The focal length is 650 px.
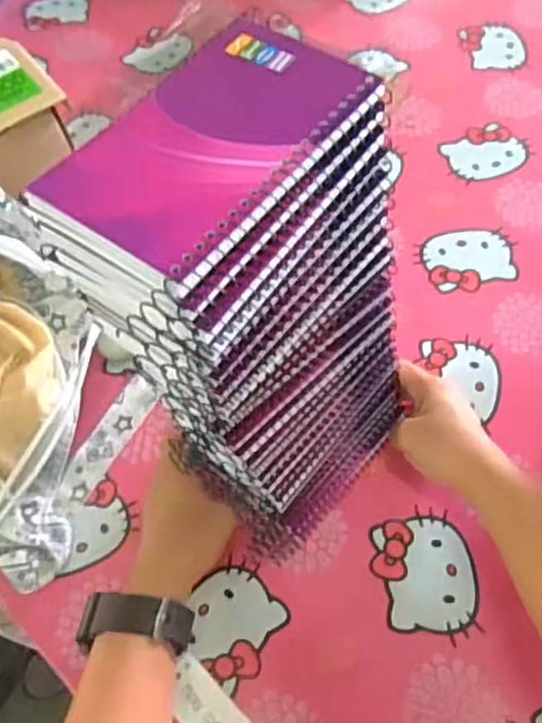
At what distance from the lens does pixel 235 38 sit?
310 millimetres

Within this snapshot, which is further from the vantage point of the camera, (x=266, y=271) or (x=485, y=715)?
(x=485, y=715)

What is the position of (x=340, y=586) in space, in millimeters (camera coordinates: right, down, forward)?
(50, 161, 451)

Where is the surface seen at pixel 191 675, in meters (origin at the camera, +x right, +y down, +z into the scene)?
(-0.052, 0.212, 0.435)

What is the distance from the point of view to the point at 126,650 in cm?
36.9

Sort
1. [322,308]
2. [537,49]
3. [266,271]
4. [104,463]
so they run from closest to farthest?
[266,271]
[322,308]
[104,463]
[537,49]

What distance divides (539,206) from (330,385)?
0.345 meters

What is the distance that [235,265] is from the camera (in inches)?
10.16

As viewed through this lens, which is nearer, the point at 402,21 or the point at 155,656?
the point at 155,656

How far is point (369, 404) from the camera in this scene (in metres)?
0.460

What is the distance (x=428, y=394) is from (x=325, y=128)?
21.7cm

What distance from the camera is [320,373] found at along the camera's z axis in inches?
14.98

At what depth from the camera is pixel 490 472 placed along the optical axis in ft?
1.228

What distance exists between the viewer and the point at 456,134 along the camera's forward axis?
26.66 inches

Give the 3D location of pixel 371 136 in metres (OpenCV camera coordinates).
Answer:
(0.046, -0.098, 0.294)

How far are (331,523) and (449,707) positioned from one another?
149 mm

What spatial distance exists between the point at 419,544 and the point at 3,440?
12.45 inches

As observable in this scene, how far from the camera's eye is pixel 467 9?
0.791 m

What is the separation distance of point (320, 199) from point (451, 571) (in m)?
0.287

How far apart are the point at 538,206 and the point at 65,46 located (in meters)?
0.597

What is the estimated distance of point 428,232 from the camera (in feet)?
1.998

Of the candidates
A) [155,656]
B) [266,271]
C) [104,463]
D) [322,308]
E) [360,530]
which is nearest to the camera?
[266,271]

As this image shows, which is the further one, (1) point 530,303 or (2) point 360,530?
(1) point 530,303
